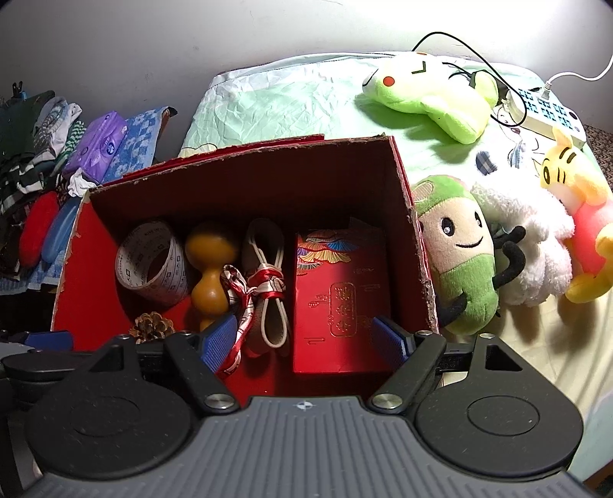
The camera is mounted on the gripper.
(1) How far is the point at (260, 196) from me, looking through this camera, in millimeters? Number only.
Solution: 258
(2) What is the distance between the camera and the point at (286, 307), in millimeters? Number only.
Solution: 270
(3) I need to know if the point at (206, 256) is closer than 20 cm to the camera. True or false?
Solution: false
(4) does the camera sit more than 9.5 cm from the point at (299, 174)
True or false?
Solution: true
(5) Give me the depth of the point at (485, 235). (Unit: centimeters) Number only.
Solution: 19.4
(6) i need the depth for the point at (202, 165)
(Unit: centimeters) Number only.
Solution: 21.5
